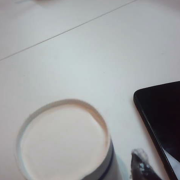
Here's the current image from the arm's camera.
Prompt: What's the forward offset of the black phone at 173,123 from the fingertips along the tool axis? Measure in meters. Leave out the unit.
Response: 0.08

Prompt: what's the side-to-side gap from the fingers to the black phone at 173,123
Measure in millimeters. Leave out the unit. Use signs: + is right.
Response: 110

